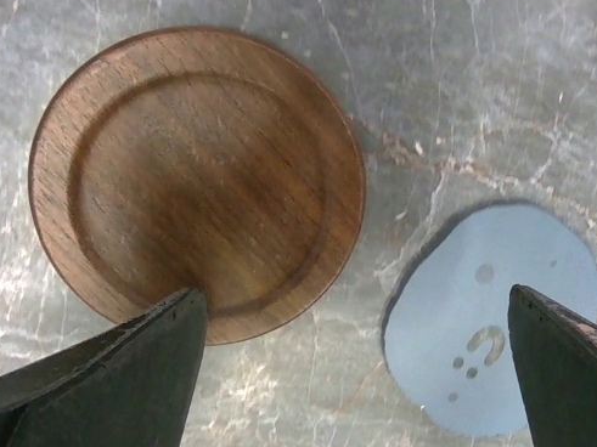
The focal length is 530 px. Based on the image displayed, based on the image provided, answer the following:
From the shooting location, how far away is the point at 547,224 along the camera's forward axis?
0.563 feet

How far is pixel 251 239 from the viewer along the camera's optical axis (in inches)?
6.08

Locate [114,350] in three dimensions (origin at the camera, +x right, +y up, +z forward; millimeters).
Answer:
(-34, -24, 102)

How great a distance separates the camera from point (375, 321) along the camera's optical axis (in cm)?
17.3

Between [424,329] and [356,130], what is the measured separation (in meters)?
0.07

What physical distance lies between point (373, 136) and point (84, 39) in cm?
8.1

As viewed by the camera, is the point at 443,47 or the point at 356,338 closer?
the point at 443,47

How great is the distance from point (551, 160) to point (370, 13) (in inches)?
3.04

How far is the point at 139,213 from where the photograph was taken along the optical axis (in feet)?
0.49

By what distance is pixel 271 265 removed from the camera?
157 mm

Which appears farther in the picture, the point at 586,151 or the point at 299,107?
the point at 586,151

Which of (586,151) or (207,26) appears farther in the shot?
(586,151)

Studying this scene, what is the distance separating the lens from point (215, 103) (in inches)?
5.71

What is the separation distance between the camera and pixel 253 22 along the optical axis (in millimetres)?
146

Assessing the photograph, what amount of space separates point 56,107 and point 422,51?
10.1 cm

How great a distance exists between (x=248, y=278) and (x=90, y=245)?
43 mm

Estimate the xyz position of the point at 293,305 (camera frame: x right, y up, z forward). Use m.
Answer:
(-0.001, -0.025, 0.161)

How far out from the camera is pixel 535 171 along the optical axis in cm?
16.8

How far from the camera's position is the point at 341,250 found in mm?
160

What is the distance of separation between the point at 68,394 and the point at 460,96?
0.13 metres

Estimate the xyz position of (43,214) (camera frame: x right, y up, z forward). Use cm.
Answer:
(-6.7, 0.2, 14.7)
